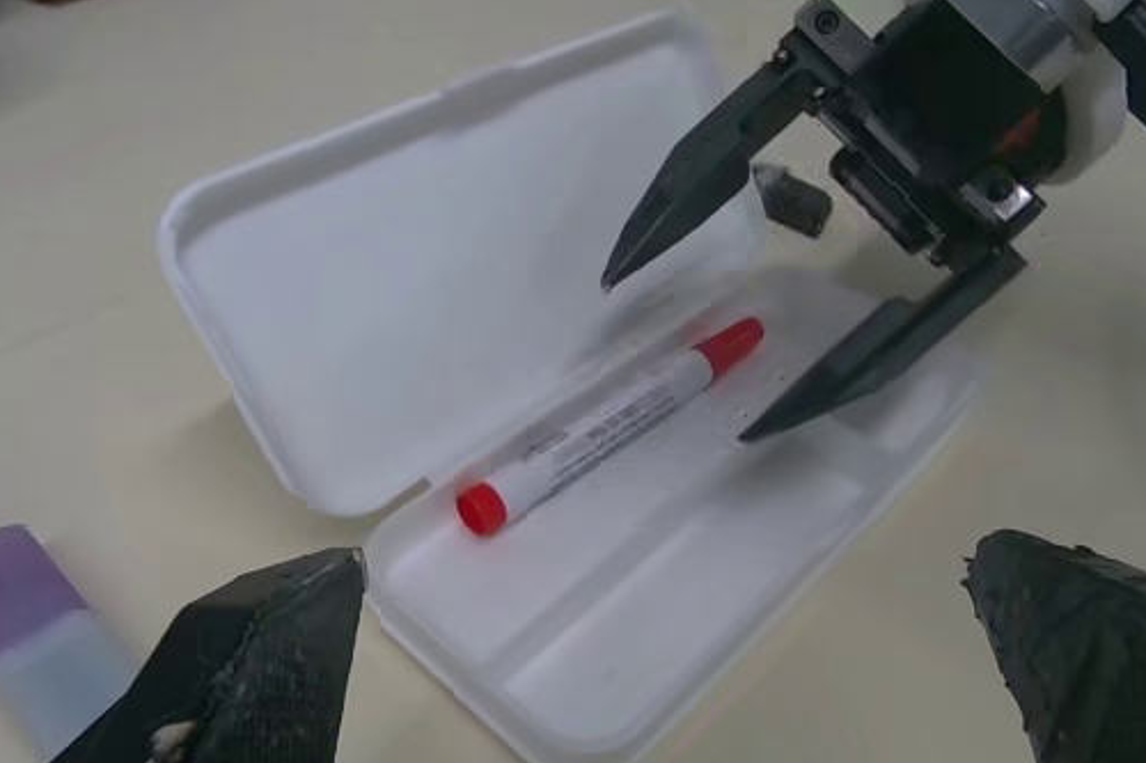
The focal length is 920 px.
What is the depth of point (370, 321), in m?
0.237
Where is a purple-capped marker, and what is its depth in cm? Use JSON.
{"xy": [1, 594], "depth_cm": 21.3}
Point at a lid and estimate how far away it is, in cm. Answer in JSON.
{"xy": [388, 278], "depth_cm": 23.9}
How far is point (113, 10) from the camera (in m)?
0.486
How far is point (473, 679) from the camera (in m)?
0.222
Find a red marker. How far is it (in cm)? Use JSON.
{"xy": [597, 434], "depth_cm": 27.2}
